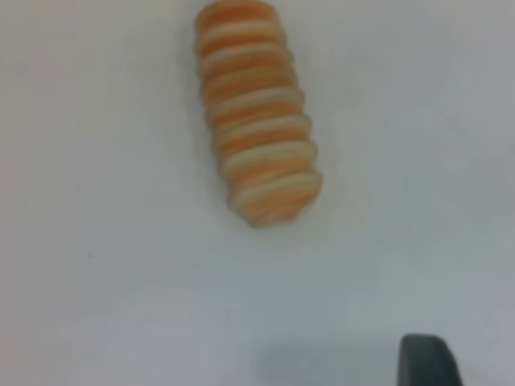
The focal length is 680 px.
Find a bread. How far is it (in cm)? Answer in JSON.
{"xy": [257, 108], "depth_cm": 41.9}
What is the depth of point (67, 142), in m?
0.438
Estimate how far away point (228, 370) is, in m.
0.419
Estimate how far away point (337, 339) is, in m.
0.431
